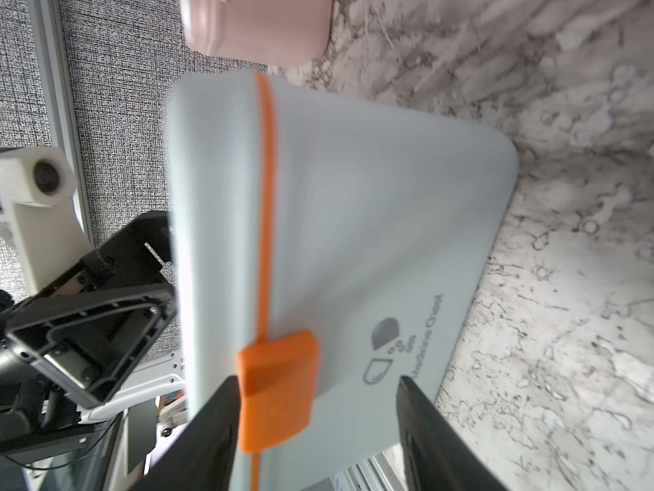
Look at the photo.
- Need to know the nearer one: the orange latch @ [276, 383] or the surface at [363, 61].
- The orange latch @ [276, 383]
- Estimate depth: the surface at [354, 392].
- 141 mm
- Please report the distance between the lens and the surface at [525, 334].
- 140 mm
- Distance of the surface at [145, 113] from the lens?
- 568 mm
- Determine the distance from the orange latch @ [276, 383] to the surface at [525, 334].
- 124 mm
